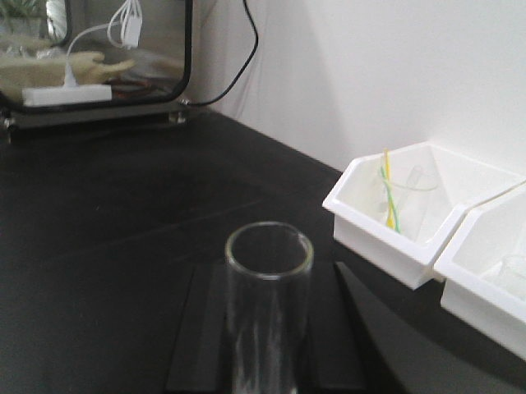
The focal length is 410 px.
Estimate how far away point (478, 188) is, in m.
0.613
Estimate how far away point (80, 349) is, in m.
0.378
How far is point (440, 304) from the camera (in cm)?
48.4
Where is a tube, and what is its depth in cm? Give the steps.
Location: (265, 315)
Opposite edges: (227, 307), (307, 307)
Apparent size = 307 - 227 = 80 px
Physical size ≈ 1.8 cm
Distance from the camera = focal length * physical size / apparent size = 410 * 1.8 / 80 = 9.2 cm
